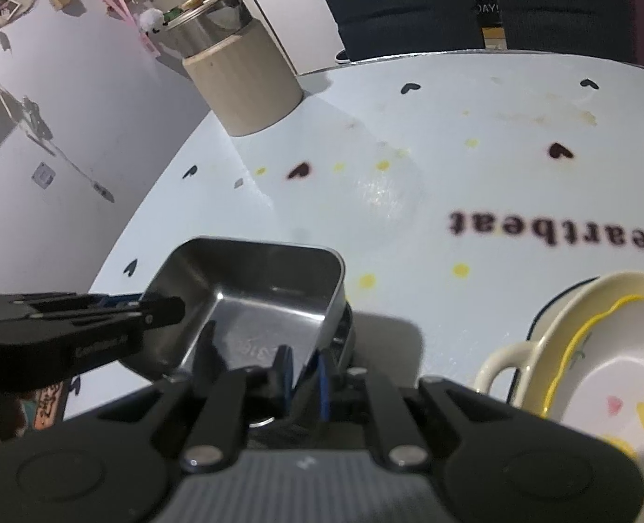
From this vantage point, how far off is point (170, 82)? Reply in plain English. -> That's 96.1 centimetres.
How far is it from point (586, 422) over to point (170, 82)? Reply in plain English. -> Around 125.8 centimetres.
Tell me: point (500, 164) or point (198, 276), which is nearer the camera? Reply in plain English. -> That's point (198, 276).
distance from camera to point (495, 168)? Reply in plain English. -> About 30.8 centimetres from the camera.
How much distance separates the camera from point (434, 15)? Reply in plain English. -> 61.9 centimetres from the camera.
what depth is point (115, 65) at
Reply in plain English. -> 78.6 centimetres.
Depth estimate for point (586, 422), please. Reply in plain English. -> The depth is 15.9 centimetres.
